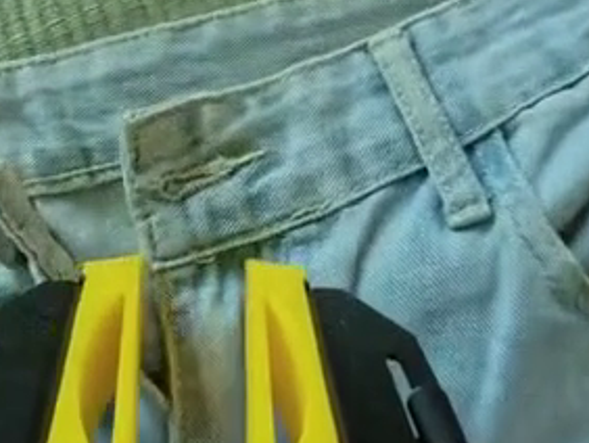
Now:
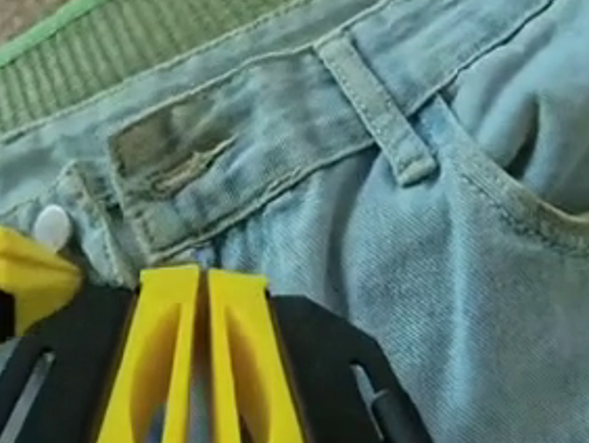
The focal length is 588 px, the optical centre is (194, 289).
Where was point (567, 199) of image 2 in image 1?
out of view
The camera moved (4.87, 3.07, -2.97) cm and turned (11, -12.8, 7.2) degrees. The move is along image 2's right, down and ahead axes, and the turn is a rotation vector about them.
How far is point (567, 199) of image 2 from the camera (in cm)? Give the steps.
In image 1: out of view, so can't triangulate
Depth by eye ≈ 16.4 cm
